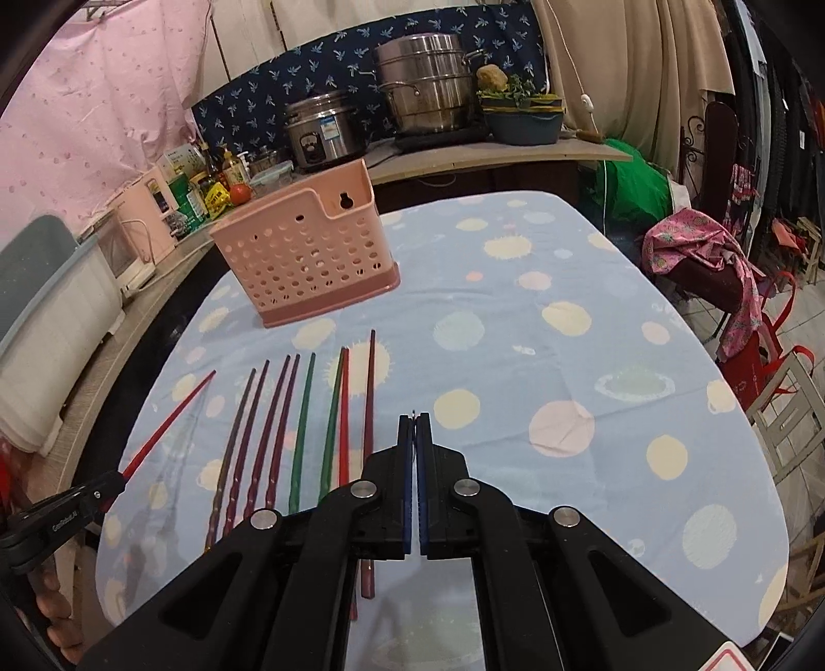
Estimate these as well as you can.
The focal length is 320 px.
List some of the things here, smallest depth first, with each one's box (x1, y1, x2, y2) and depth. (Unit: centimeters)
- green chopstick: [319, 347, 344, 503]; 21.1 cm
- green chopstick: [288, 353, 316, 515]; 22.1 cm
- pink plastic basket: [211, 159, 400, 327]; 31.0 cm
- blue plastic basin: [484, 111, 564, 146]; 65.5 cm
- green plastic bag: [593, 139, 673, 227]; 70.1 cm
- silver rice cooker: [286, 91, 366, 170]; 78.8 cm
- red tomato: [229, 184, 252, 206]; 85.1 cm

